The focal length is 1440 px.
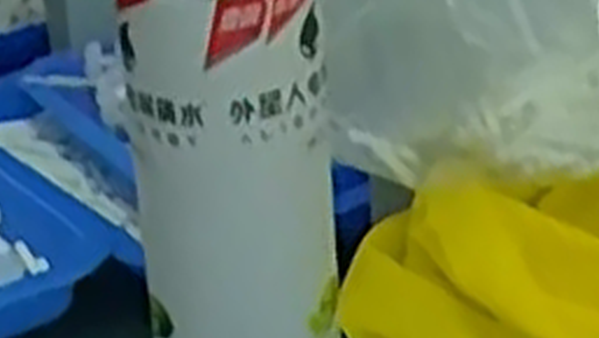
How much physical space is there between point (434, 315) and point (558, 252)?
7.0 centimetres

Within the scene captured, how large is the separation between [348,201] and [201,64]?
0.167 metres

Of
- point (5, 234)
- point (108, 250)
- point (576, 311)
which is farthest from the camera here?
point (5, 234)

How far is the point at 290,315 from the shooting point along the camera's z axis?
0.501 m

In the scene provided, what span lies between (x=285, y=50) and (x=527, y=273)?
0.106m

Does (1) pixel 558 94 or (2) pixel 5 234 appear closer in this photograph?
(1) pixel 558 94

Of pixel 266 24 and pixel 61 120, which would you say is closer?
pixel 266 24

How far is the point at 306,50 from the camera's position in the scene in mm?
463

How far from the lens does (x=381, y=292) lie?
54.5cm

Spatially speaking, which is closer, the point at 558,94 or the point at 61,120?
the point at 558,94

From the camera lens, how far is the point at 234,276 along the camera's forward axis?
489mm

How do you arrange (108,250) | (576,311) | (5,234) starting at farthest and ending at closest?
(5,234) > (108,250) > (576,311)

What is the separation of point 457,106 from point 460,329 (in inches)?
3.47

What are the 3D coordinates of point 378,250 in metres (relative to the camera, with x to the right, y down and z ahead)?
(0.030, 0.031, 0.559)

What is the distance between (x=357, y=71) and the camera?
1.754ft

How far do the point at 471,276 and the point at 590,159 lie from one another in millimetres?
56

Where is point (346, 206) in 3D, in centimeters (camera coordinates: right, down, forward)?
(1.9, 1.5, 59.8)

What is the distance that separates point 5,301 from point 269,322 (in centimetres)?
13.2

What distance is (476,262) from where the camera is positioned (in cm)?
48.8

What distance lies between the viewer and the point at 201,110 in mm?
458

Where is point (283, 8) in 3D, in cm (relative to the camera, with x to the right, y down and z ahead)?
(-0.5, -5.0, 44.9)

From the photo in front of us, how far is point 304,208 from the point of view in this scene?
0.489 metres

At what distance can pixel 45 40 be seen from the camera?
853 millimetres
